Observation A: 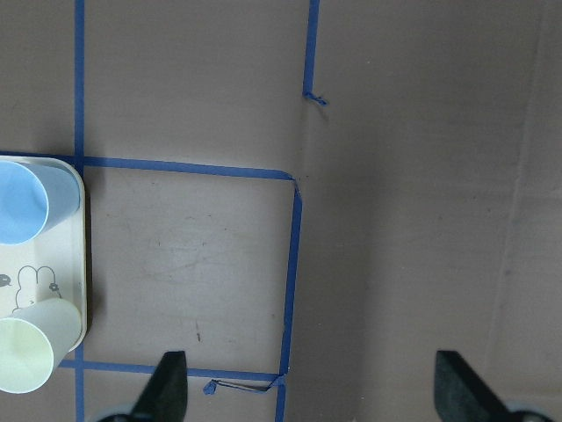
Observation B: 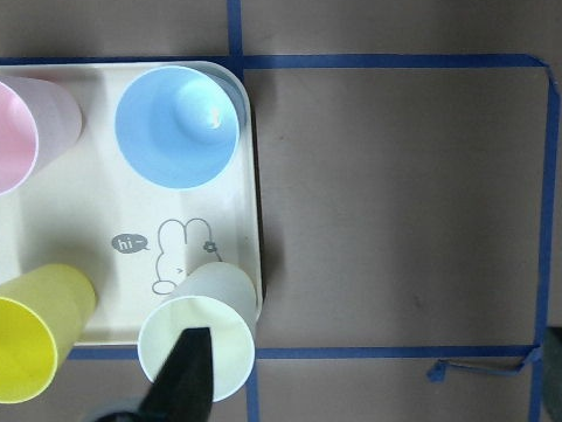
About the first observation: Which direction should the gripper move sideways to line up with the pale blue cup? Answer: Left.
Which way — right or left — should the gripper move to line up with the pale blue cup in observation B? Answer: Left.
